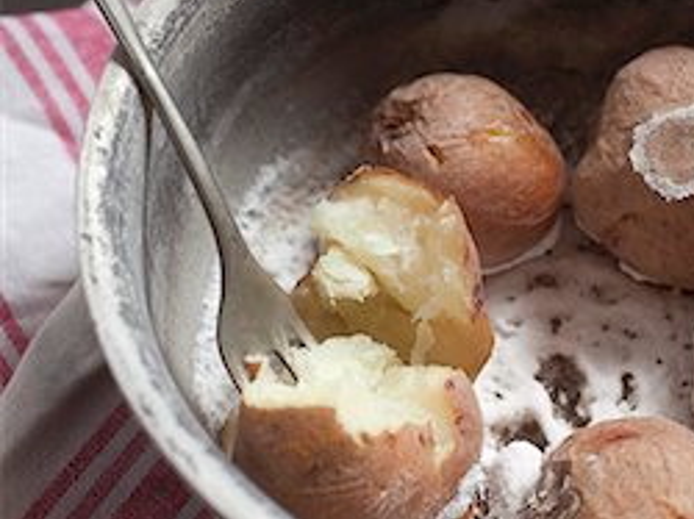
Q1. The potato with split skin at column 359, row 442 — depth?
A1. 618 mm.

